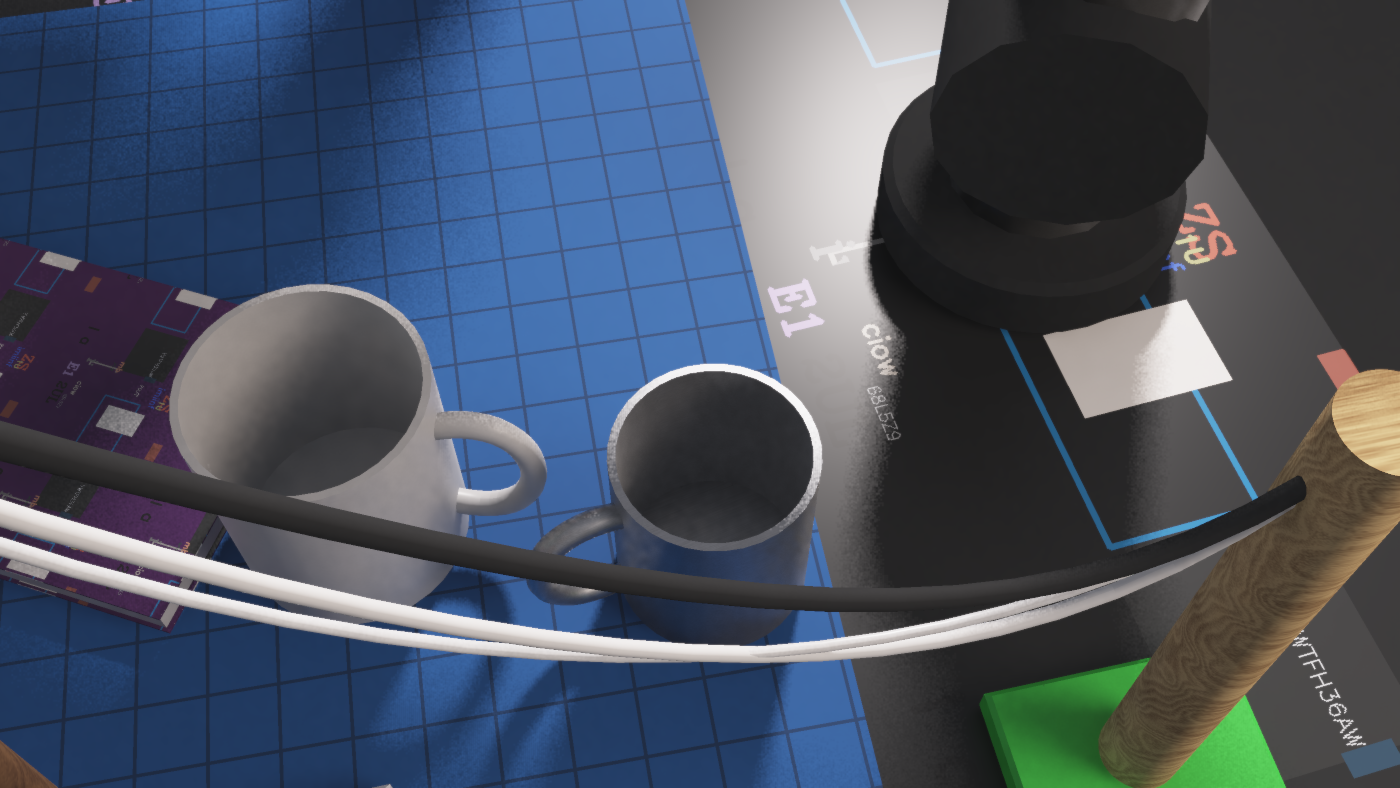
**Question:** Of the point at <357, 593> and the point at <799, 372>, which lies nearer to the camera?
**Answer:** point at <357, 593>

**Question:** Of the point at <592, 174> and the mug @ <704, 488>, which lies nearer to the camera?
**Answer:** mug @ <704, 488>

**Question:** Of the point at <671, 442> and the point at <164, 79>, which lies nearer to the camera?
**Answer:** point at <671, 442>

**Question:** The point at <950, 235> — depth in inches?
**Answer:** 24.8

